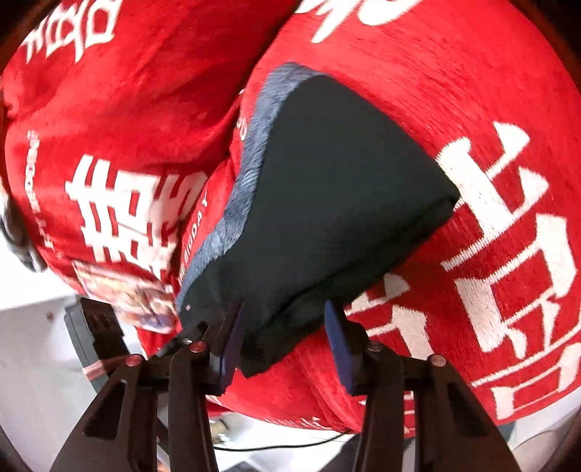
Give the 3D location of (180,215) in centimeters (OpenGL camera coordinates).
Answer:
(-24.1, 7.3, -46.9)

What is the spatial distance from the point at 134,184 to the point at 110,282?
35.7 cm

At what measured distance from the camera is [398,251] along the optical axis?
0.115 meters

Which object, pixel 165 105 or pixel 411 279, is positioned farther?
pixel 165 105

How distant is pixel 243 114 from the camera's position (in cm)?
27.7

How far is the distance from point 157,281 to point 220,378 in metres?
0.634

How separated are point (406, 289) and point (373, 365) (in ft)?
0.236

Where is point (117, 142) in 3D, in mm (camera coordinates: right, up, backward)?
(-281, 175, -266)

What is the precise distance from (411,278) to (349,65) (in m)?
0.164

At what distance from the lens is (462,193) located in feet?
0.286

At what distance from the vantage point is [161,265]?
0.525 m

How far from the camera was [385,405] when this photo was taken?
4.9cm

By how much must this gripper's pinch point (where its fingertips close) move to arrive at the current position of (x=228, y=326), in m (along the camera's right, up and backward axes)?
(-0.027, 0.002, 0.037)

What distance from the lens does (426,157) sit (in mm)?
89

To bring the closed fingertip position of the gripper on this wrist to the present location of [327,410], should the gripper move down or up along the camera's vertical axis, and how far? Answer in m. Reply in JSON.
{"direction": "down", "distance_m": 0.156}

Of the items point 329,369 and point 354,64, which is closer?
point 354,64

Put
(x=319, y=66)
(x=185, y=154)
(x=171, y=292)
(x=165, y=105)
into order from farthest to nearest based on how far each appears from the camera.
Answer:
1. (x=171, y=292)
2. (x=185, y=154)
3. (x=165, y=105)
4. (x=319, y=66)

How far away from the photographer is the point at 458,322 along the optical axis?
96 mm

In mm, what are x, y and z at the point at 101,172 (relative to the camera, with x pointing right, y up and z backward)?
(-337, 136, -288)

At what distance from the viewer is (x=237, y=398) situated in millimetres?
367

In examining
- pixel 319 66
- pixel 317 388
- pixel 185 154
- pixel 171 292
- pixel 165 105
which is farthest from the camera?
pixel 171 292

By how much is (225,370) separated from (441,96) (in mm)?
171

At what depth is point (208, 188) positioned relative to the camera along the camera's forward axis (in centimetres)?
40.4

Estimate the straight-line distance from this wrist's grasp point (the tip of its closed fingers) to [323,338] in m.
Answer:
0.085

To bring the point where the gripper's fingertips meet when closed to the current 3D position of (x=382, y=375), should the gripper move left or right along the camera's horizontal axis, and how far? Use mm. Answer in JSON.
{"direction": "right", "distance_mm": 31}

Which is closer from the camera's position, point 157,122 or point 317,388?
point 317,388
